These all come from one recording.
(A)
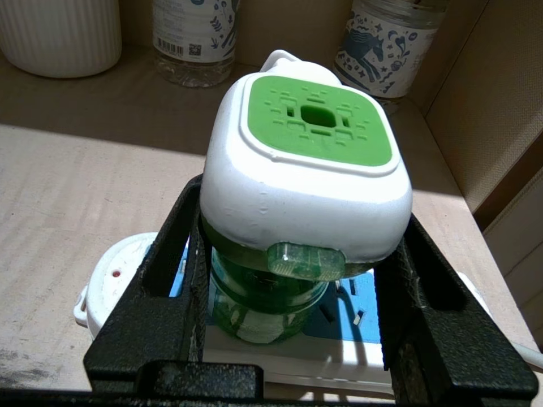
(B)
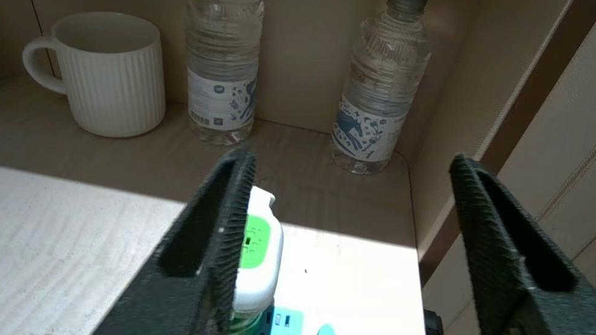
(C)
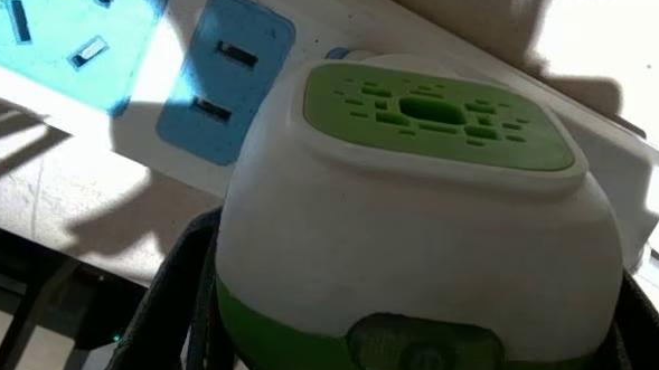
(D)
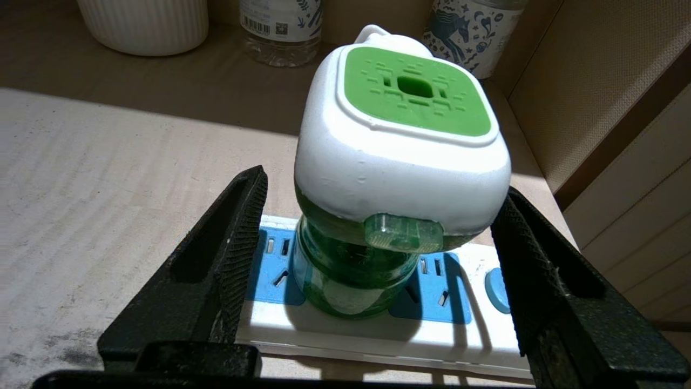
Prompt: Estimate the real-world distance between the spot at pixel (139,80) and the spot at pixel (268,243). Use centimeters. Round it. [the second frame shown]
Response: about 25 cm

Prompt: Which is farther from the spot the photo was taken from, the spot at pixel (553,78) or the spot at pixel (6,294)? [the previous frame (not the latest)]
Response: the spot at pixel (6,294)

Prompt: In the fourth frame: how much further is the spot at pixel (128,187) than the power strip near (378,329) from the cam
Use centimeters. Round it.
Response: about 6 cm

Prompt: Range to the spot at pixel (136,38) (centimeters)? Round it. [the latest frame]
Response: about 26 cm

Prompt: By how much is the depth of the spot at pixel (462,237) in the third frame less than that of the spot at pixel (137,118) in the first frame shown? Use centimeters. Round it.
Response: 18 cm

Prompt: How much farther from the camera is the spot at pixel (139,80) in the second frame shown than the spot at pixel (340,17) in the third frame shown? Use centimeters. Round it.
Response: 22 cm

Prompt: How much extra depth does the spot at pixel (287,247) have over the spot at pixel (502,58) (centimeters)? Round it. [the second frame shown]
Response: about 7 cm

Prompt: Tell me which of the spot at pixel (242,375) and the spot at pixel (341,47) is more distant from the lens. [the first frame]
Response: the spot at pixel (341,47)

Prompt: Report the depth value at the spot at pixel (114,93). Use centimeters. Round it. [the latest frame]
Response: about 24 cm

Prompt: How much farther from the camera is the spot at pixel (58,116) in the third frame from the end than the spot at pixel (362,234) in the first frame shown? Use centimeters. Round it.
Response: 36 cm

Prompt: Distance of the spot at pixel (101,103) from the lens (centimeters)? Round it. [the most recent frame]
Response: about 23 cm

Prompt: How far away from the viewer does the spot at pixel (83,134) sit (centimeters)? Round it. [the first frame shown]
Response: about 24 cm

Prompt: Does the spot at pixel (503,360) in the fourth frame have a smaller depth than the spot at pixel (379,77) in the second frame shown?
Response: yes

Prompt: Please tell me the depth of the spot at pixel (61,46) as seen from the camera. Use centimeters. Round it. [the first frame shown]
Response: about 26 cm

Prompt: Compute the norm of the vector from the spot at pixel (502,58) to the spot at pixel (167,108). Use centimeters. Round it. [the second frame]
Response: about 35 cm

